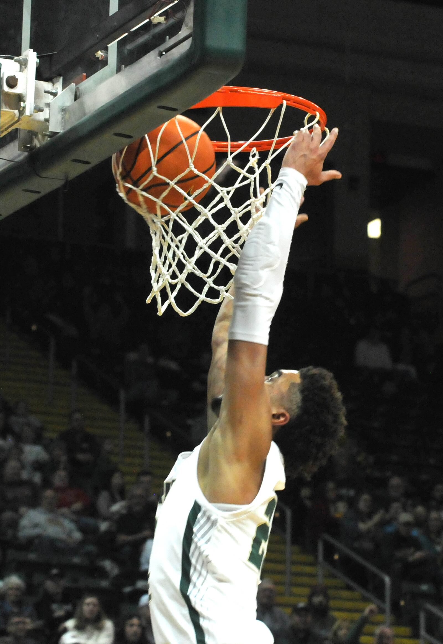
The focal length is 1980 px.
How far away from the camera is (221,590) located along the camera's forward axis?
4592mm

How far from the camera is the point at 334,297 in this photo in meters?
26.4

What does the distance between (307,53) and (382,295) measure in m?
4.19

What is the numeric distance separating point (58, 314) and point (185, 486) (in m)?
19.6

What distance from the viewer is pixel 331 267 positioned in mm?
27054

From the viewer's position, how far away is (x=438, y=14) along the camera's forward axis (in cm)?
2481

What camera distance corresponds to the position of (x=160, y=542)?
4.71m

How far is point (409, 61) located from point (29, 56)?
20.6 metres

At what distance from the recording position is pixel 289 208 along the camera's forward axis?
460cm

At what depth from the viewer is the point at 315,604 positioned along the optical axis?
606 inches

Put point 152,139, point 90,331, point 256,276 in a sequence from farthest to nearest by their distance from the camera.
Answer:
point 90,331 > point 152,139 > point 256,276

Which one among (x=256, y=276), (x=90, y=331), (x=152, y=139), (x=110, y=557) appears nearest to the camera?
(x=256, y=276)

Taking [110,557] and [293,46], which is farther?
[293,46]

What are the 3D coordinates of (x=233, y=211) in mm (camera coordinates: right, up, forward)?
(37, 332, 5933)

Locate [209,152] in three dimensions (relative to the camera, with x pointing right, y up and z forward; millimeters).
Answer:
(-37, 528, 6150)

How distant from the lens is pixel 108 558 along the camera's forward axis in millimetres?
15173

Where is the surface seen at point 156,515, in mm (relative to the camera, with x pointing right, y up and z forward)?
(-160, -474, 4858)

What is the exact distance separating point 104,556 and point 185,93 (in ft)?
36.8

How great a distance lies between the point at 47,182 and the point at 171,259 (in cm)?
83

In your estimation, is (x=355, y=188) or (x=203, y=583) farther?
(x=355, y=188)

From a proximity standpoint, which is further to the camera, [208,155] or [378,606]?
[378,606]

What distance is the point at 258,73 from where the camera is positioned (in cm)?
2396

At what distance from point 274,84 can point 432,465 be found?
5.32 meters
